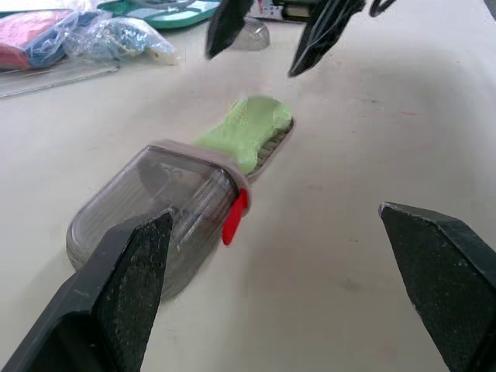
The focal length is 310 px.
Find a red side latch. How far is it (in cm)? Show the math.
Pixel: (231, 224)
Opposite edges: (223, 242), (246, 191)
Size in pixels = √((246 - 223)² + (242 - 191)²) = 56 px
Real size ≈ 3.0 cm
Depth = focal length × real size / size in pixels = 310 × 3.0 / 56 = 16.6 cm
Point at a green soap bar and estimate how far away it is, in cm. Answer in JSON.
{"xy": [253, 119], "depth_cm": 23.1}
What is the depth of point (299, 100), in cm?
28.9
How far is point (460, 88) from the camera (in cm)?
29.0
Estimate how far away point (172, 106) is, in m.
0.302
